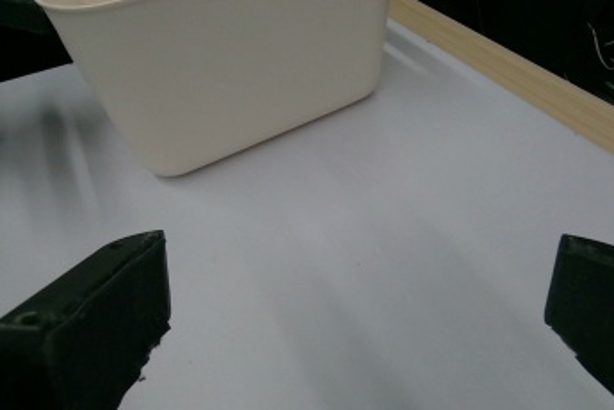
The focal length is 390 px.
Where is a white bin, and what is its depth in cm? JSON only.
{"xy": [212, 73], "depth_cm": 27.4}
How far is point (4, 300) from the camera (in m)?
0.27
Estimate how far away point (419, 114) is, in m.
0.37
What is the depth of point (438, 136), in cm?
35.0
